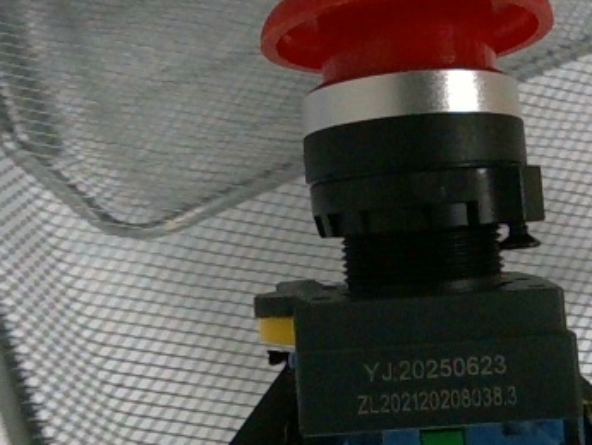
(1) At which pixel can you see a button, and how far away, in meters?
Solution: column 417, row 318, 0.075 m
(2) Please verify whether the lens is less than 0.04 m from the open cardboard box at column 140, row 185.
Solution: There isn't an open cardboard box in this view.
(3) Where along the depth axis is the spot at pixel column 332, row 33, counting from the camera? [meters]
Solution: 0.083 m
